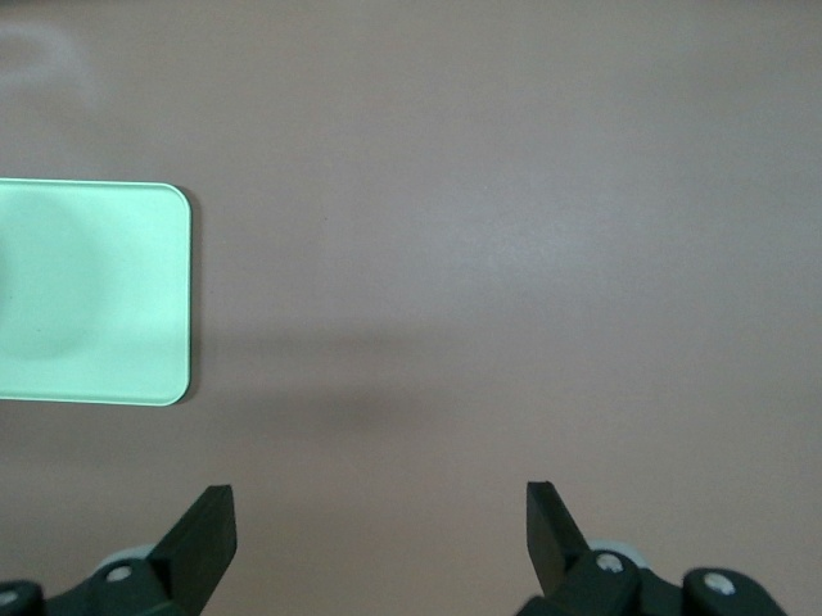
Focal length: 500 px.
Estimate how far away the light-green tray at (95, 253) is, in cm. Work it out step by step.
Actual size: about 26.6 cm
Opposite edges: (93, 401), (96, 182)
Size in pixels = sqrt((96 - 93)^2 + (401 - 182)^2) = 219 px
Distance from the camera = focal length * actual size / size in pixels = 500 * 26.6 / 219 = 60.7 cm
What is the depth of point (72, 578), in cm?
62.3
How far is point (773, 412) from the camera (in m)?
0.578
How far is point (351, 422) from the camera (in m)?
0.598
